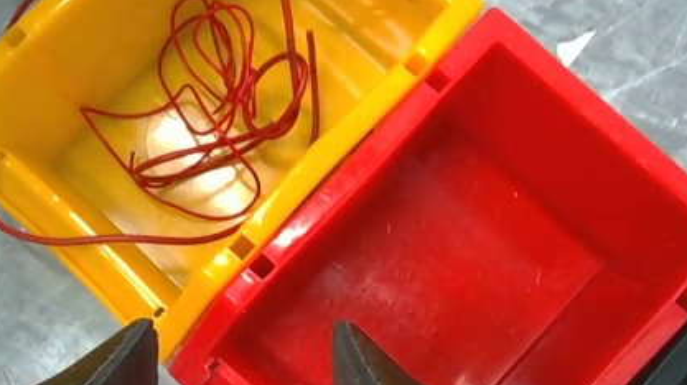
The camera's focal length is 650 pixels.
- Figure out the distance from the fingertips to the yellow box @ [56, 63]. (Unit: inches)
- 6.3 inches
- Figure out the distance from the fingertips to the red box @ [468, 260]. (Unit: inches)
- 6.9 inches
